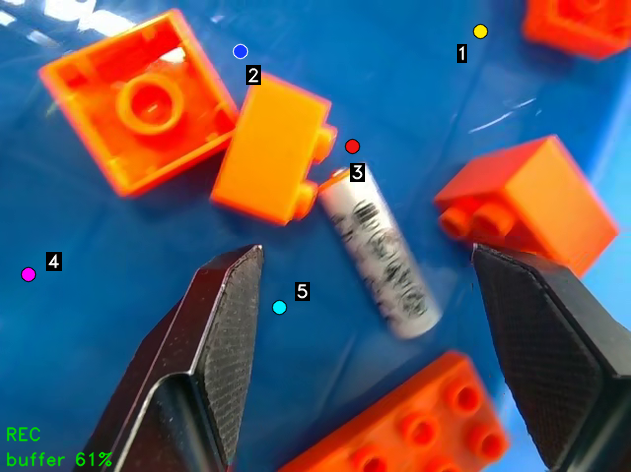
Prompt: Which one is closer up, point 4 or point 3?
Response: Point 4.

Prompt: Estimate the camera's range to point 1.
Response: Approximately 12.6 cm.

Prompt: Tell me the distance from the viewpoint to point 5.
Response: Estimated at 10.8 cm.

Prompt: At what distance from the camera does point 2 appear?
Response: 10.9 cm from the camera.

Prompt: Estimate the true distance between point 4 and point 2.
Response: Best guess: 8.0 cm.

